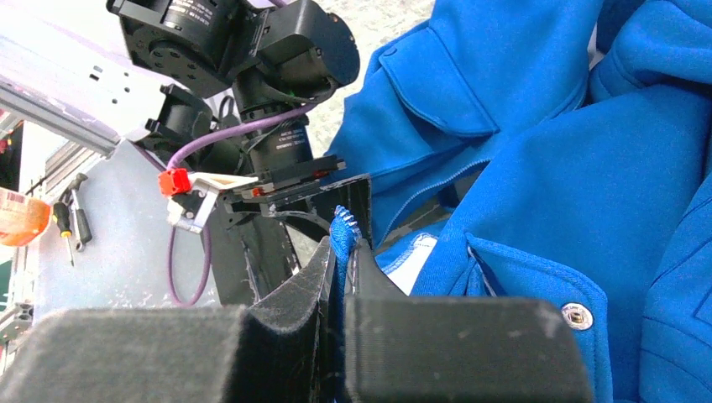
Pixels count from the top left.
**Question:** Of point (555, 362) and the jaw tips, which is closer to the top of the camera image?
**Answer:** The jaw tips are closer to the top edge than point (555, 362).

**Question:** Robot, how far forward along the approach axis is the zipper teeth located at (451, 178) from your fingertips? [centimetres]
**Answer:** It's 15 cm.

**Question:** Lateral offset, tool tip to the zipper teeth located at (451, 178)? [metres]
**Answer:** 0.09 m right, approximately.

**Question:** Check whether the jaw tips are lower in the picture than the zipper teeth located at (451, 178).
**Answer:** Yes.

